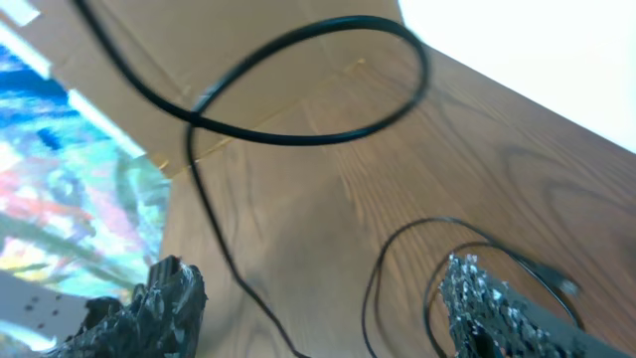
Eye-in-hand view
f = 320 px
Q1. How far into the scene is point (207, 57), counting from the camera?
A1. That's 82.2 centimetres.

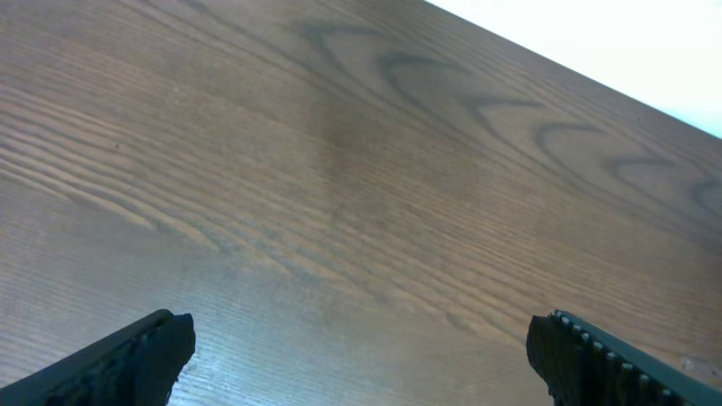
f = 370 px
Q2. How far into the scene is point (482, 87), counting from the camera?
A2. That's 43.8 centimetres.

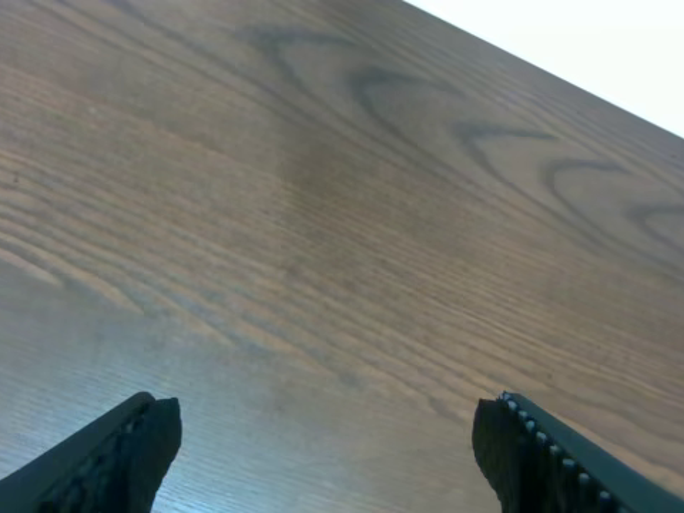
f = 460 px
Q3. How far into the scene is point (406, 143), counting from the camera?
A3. That's 42.0 centimetres.

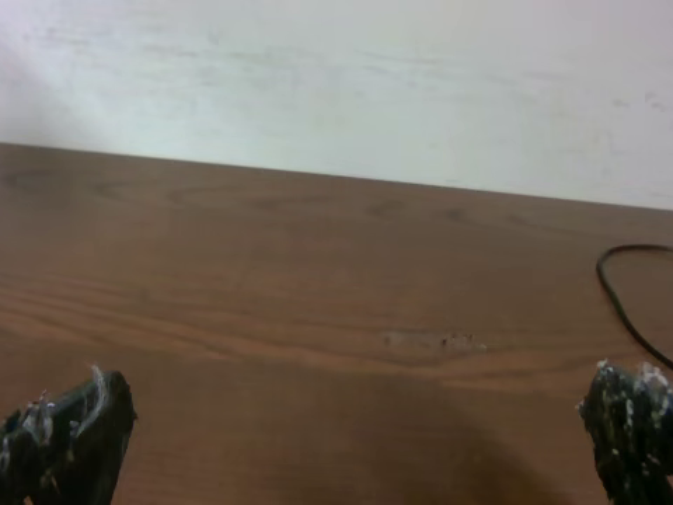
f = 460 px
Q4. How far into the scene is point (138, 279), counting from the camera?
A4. That's 40.3 centimetres.

